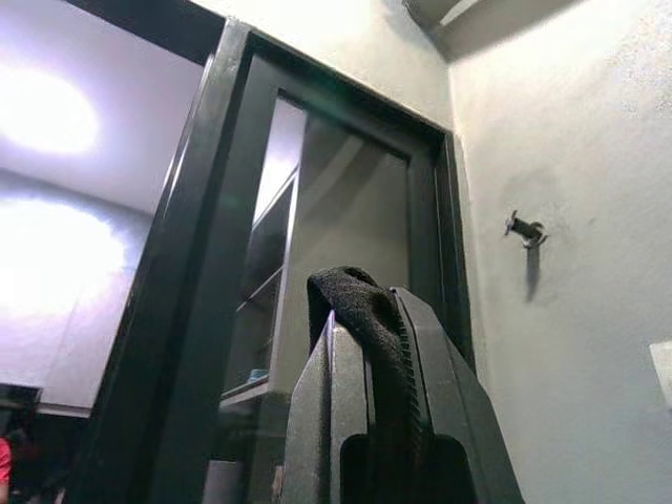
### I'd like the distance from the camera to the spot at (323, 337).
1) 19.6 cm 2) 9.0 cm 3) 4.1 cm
2) 9.0 cm

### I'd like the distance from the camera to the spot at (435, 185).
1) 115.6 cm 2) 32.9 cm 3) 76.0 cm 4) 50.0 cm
1) 115.6 cm

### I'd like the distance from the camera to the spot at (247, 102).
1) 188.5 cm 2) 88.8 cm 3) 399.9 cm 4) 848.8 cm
2) 88.8 cm

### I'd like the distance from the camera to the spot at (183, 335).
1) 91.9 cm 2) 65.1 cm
2) 65.1 cm

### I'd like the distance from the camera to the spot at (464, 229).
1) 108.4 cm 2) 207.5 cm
1) 108.4 cm

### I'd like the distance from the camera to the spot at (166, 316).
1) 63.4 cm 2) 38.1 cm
1) 63.4 cm

